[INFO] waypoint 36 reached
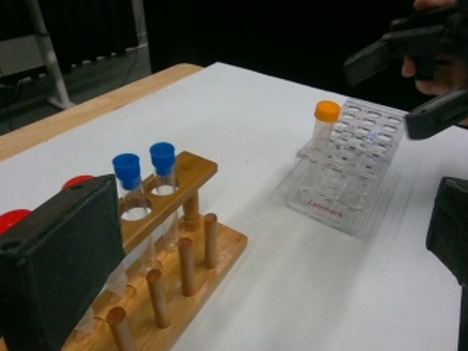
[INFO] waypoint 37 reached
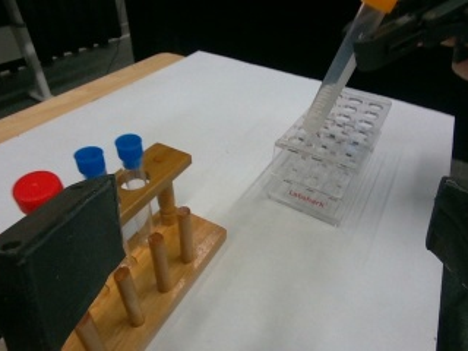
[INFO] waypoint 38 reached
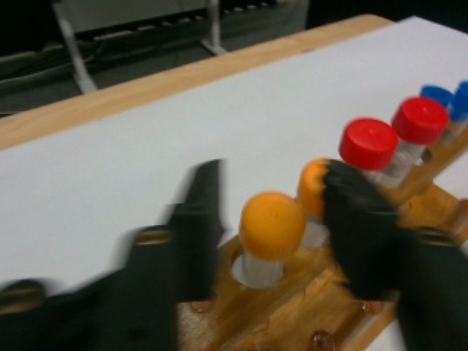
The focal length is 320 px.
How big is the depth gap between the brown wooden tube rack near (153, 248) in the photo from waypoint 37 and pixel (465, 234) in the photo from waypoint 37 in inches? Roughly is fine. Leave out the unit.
5

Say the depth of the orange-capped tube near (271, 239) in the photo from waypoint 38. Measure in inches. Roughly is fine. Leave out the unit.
4

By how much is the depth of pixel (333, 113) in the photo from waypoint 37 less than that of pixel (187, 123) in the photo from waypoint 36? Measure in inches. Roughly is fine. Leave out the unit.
5

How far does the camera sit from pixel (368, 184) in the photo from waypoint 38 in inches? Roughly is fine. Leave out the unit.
3

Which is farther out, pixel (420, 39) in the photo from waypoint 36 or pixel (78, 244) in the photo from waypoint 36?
pixel (420, 39) in the photo from waypoint 36

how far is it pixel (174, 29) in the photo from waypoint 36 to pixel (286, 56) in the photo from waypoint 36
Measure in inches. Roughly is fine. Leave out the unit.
23

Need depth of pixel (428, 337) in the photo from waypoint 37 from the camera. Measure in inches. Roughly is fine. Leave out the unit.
9

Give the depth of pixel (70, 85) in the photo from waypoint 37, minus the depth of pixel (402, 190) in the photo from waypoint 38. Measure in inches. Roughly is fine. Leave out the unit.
71

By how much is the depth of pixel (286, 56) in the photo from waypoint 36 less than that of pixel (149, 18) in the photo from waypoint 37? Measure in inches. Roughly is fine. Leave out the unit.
11

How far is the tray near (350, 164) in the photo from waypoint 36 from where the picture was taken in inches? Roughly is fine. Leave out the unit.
12

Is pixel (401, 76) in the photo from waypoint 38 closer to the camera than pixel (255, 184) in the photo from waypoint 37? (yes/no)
No.

